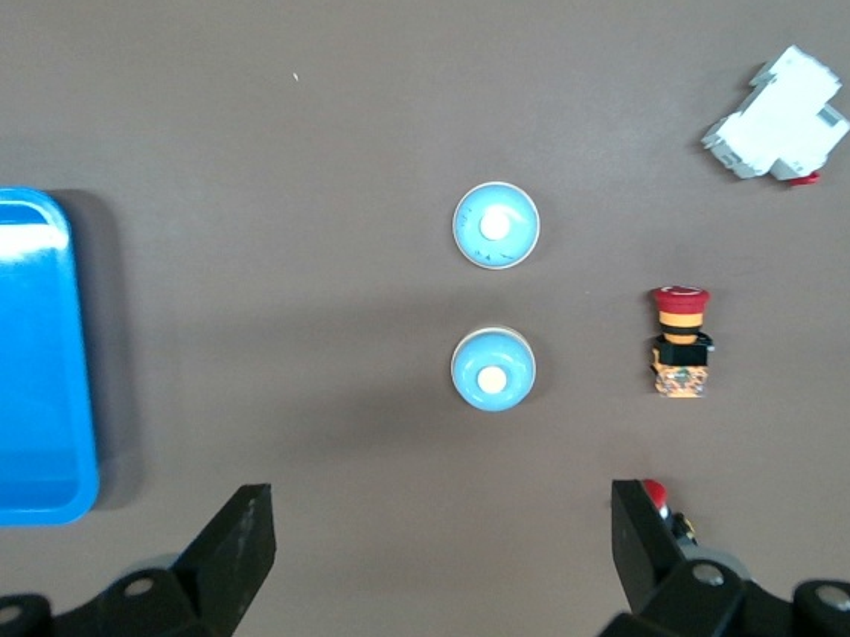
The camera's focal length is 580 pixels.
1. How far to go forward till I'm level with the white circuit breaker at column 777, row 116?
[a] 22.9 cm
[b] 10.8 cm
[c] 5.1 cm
a
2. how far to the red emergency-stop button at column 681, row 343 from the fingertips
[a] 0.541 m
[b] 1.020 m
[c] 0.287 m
c
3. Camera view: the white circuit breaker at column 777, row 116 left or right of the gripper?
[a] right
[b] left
a
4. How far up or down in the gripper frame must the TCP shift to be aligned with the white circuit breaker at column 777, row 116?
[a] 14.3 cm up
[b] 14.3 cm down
a
